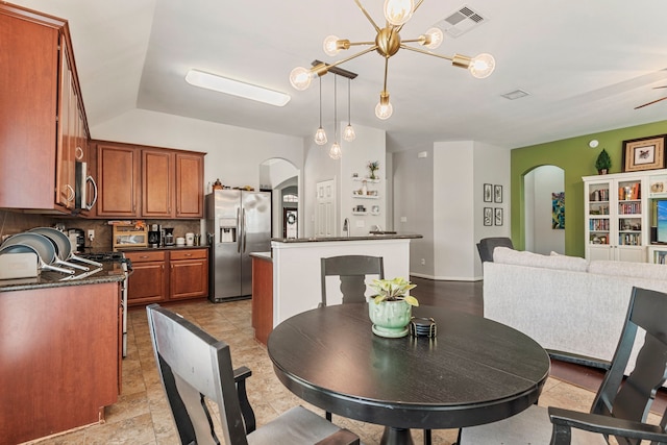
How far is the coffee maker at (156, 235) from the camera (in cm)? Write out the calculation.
Edges: (156, 223), (155, 247)
Actual span ≈ 36.9 cm
Apparent span = √((156 − 155)² + (247 − 223)²) = 24 px
Focal length ≈ 330 px
Distance from the camera = focal length × actual span / apparent span = 330 × 36.9 / 24 = 507.4 cm
